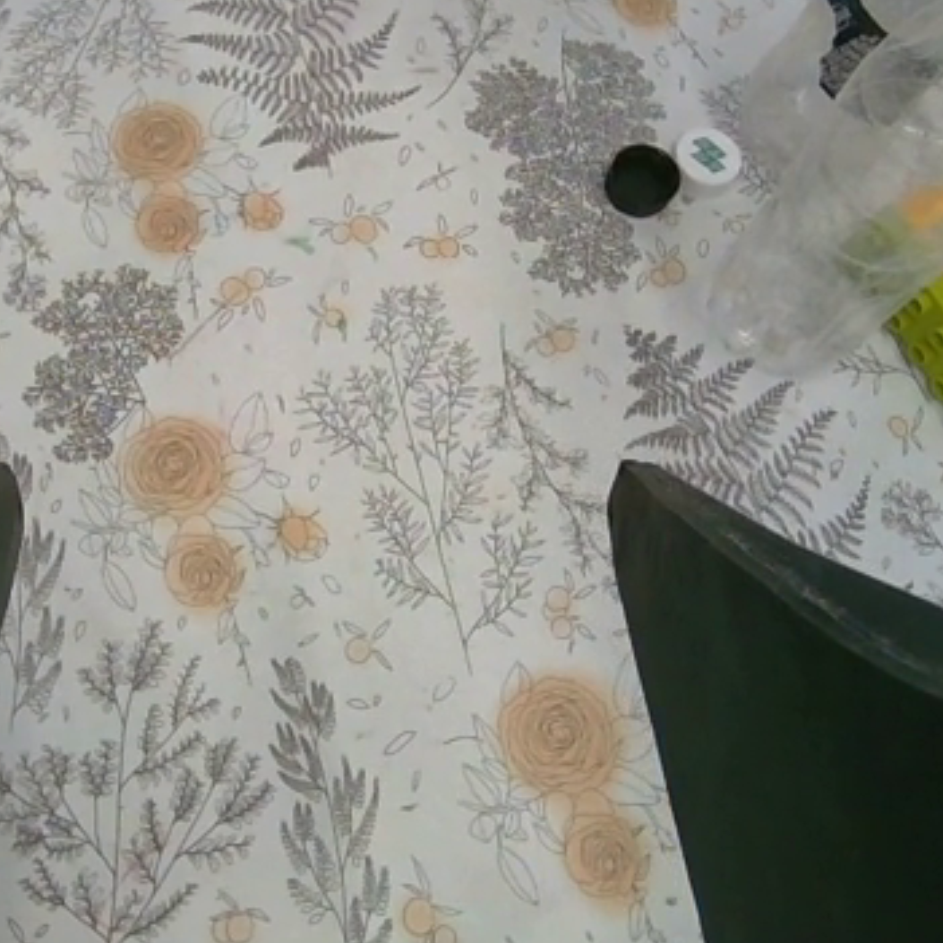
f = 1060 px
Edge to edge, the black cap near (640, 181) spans 3 centimetres.
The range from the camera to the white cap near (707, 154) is 45 centimetres.
